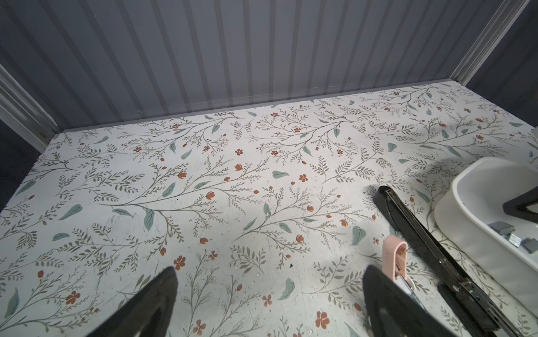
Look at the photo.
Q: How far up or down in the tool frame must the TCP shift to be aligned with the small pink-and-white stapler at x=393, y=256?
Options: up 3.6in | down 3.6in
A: down 3.6in
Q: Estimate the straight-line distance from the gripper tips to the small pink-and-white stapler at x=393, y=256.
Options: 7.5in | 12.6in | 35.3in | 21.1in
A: 7.5in
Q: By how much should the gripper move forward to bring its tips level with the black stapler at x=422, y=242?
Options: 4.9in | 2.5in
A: 4.9in
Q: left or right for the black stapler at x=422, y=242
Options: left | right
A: right
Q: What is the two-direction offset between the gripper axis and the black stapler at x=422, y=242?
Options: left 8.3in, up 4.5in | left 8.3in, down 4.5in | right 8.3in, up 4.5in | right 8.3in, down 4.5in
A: right 8.3in, down 4.5in
